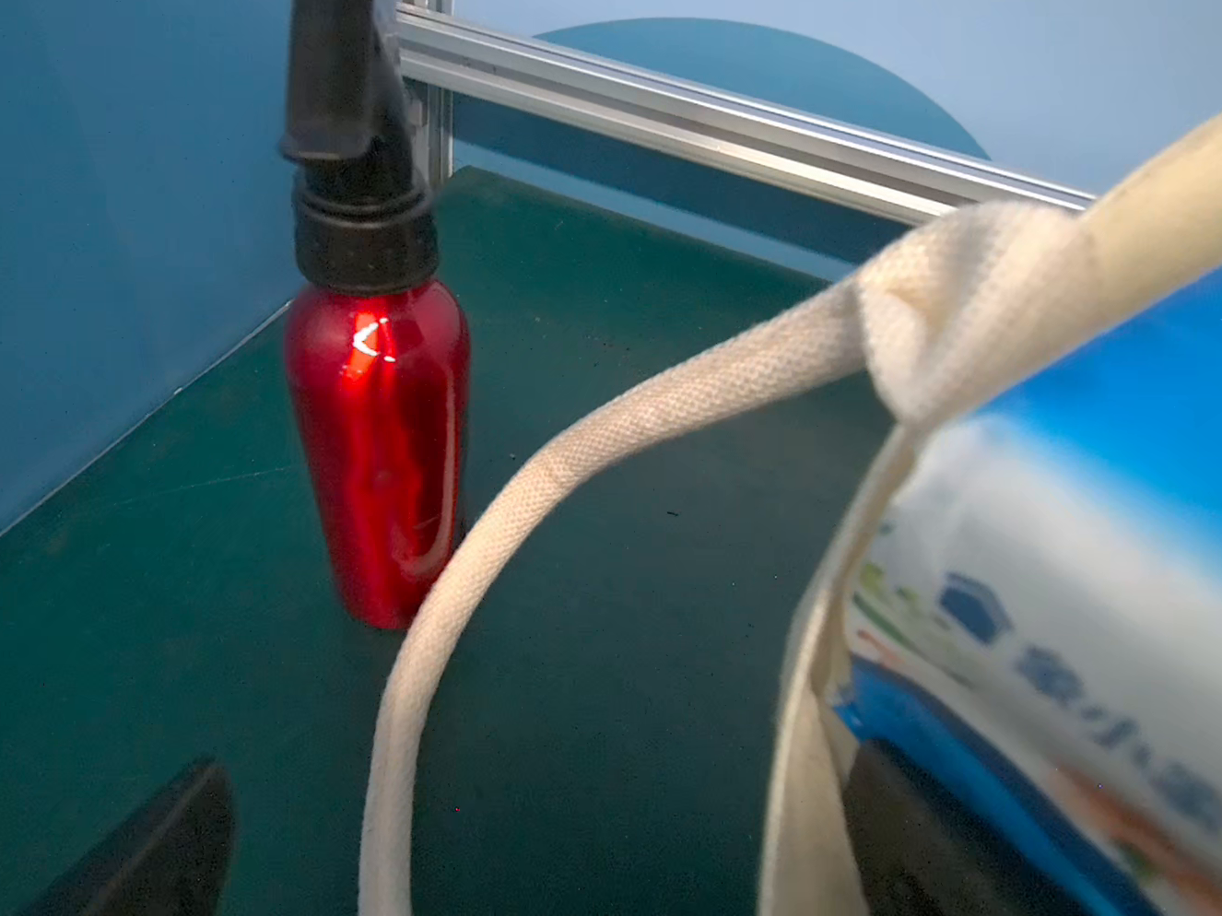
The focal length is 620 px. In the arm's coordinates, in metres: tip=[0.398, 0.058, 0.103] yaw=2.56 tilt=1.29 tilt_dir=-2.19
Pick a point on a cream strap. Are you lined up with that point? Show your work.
Cream strap: pixel (1049, 268)
Spot straight below the gripper: (491, 888)
Gap right in the image ≈ 0.042 m
Gap up in the image ≈ 0.019 m
Image right, in the arm's axes = (cos(yaw), sin(yaw)) = (cos(2.56), sin(2.56)) = (-0.836, 0.549)
Image up, in the arm's axes = (-sin(yaw), cos(yaw)) = (-0.549, -0.836)
Move = gap right * image right + gap up * image up = 0.042 * (-0.836, 0.549) + 0.019 * (-0.549, -0.836) = (-0.046, 0.007) m
Goal = tip + move = (0.398, 0.058) + (-0.046, 0.007) = (0.352, 0.065) m
Distance to move = sqrt((-0.046)^2 + 0.007^2) = 0.047 m
Lined up (within 0.02 m)? 0.047 >= 0.02, so no
